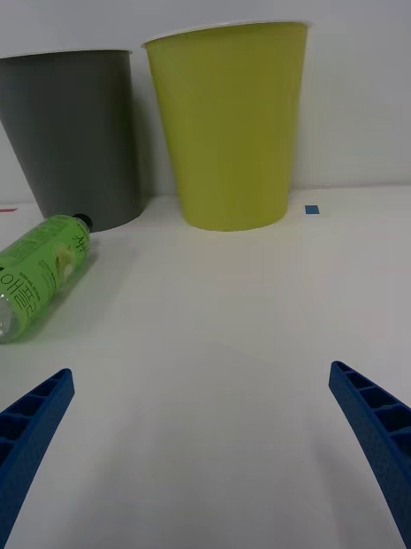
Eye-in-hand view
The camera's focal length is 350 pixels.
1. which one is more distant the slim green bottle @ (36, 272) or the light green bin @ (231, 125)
The light green bin is further.
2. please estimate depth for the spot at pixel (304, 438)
Roughly 7.8 inches.
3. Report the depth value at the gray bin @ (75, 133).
Maybe 17.2 inches.
